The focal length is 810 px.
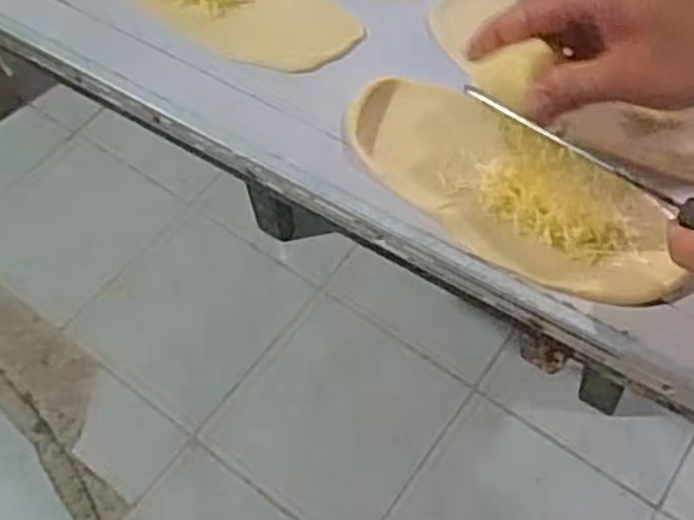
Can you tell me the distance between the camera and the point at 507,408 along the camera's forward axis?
48.91 inches

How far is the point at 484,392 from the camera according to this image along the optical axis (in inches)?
49.52

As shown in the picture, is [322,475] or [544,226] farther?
[322,475]

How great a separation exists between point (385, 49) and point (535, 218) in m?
0.162

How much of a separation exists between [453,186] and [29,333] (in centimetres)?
113.4

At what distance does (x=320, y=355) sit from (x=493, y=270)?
903 mm

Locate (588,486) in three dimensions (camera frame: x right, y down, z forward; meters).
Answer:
(0.351, 0.326, 1.183)

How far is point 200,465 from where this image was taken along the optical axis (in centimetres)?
125.3

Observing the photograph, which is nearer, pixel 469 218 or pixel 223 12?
pixel 469 218

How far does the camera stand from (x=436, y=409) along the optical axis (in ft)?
4.156

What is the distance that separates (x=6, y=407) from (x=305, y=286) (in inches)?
19.55

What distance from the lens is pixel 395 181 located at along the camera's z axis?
46.0 cm

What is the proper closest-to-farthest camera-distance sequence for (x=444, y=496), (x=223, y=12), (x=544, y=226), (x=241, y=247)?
1. (x=544, y=226)
2. (x=223, y=12)
3. (x=444, y=496)
4. (x=241, y=247)

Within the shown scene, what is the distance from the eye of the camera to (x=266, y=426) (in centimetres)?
127.5

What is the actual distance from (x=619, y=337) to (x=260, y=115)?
0.808 feet

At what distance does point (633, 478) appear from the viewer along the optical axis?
1.176 m

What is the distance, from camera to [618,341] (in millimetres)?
402

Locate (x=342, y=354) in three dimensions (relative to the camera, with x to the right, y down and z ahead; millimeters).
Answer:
(-5, 148, 1310)

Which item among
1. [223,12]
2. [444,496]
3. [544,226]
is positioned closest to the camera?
[544,226]

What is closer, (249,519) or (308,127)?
(308,127)

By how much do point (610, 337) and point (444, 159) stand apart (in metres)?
0.136

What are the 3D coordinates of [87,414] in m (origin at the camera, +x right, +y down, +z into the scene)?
(-0.401, 0.236, 1.316)

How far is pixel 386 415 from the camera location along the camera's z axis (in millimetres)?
1275
